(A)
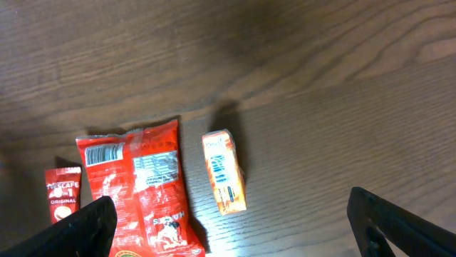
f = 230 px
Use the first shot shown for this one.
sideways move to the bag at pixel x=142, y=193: Left by 8.5 cm
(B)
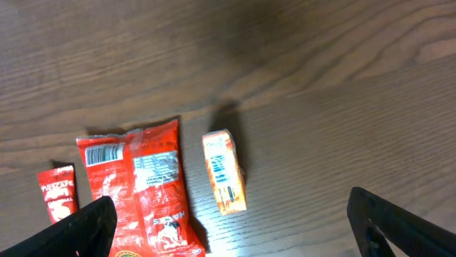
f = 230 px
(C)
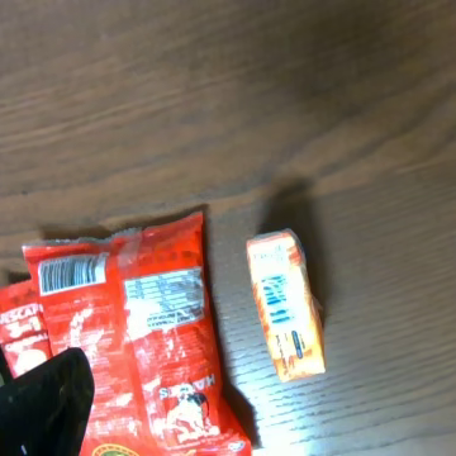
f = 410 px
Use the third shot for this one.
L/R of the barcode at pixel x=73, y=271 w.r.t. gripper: Left
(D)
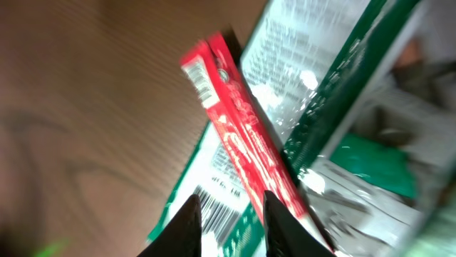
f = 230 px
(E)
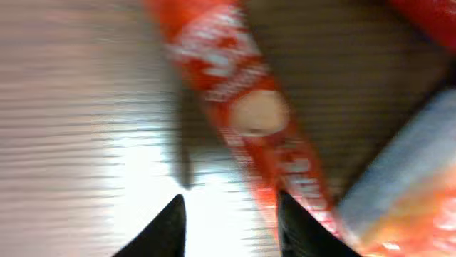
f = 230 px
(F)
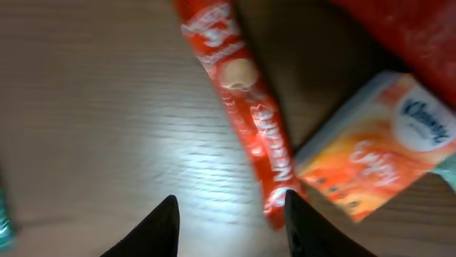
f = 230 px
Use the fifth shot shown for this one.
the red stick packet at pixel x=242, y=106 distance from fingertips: 4.4 cm
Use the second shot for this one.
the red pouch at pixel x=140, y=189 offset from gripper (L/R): Left by 8.8 cm
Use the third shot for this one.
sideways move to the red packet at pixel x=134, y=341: Left by 8.7 cm
